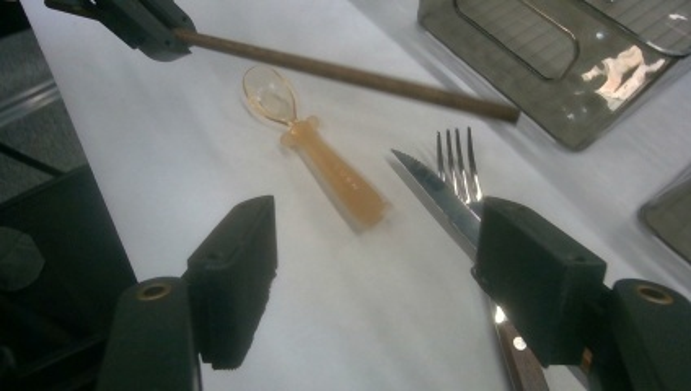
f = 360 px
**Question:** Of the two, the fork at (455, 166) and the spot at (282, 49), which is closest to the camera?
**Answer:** The fork at (455, 166) is closest.

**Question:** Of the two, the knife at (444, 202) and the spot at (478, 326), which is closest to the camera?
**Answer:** The spot at (478, 326) is closest.

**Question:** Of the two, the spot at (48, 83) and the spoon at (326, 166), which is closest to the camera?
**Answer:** The spoon at (326, 166) is closest.

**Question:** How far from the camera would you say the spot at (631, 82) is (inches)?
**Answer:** Somewhere near 6.4 in.

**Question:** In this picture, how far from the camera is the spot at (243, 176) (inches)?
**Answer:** Roughly 8.5 in from the viewpoint.

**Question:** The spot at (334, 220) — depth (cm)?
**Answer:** Close to 20.0 cm.

